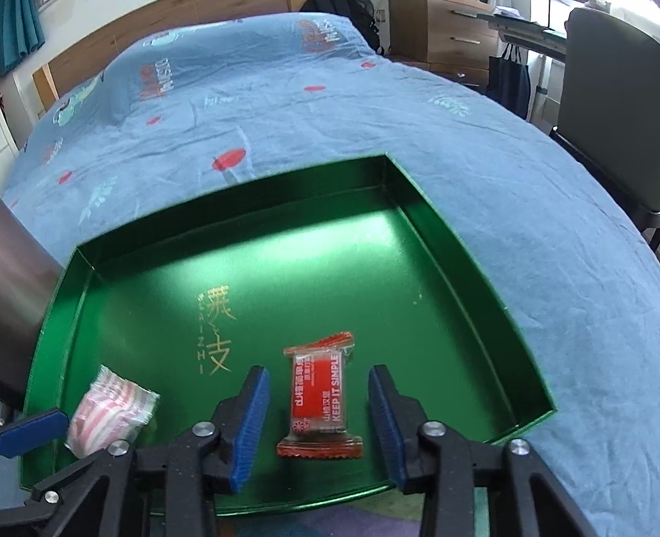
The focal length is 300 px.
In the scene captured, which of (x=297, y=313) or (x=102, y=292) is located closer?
(x=297, y=313)

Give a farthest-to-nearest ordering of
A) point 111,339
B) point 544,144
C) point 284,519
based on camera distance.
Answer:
point 544,144, point 111,339, point 284,519

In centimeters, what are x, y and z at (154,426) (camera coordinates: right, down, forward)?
(-9.8, 8.6, 12.6)

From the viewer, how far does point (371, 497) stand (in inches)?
3.88

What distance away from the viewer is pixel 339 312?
0.557 feet

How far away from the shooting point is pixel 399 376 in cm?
14.0

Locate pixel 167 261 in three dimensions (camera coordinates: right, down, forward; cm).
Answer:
(-13.0, -0.8, 21.3)

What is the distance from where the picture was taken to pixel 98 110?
70.0 cm

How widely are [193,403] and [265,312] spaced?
69 millimetres

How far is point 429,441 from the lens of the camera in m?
0.068

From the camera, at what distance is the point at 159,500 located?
9.7 cm

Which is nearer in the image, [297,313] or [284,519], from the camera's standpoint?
[284,519]

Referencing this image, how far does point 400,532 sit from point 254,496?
0.068 m

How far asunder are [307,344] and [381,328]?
0.042m

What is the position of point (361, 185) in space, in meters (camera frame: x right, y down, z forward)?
(0.027, -0.071, 0.245)

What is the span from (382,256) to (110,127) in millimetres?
940

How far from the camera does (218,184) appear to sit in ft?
0.897

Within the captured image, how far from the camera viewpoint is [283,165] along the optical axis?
0.282 meters

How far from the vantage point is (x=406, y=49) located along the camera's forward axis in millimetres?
1239

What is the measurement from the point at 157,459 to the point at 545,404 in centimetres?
15.0

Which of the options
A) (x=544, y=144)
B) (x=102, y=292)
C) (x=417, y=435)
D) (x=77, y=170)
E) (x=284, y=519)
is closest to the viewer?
(x=417, y=435)

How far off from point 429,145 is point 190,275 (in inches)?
10.59

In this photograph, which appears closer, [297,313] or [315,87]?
[297,313]
